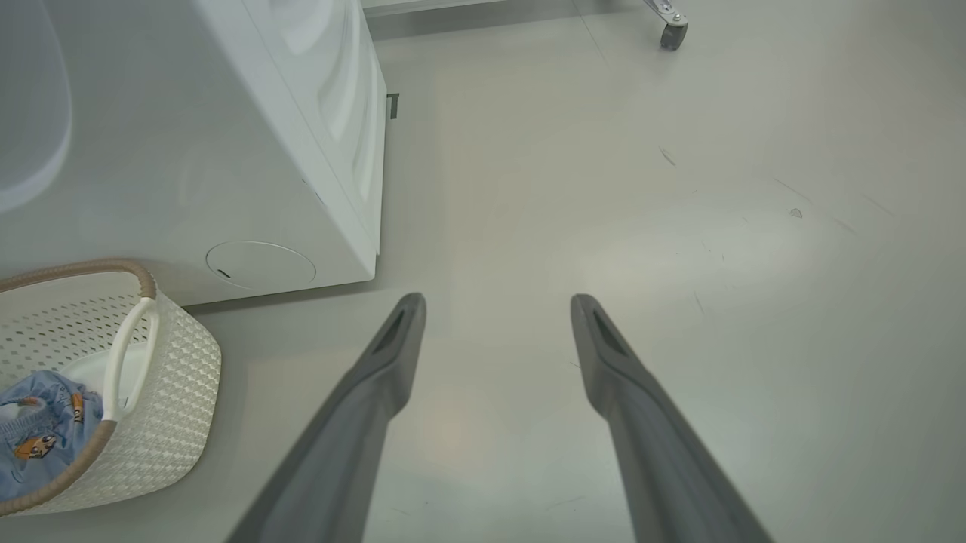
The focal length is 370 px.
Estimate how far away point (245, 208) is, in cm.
33.1
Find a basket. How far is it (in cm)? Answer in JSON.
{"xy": [92, 326], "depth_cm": 41.9}
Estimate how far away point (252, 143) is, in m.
0.278
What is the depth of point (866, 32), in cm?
77.7
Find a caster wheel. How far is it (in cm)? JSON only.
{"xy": [672, 36], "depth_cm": 75.4}
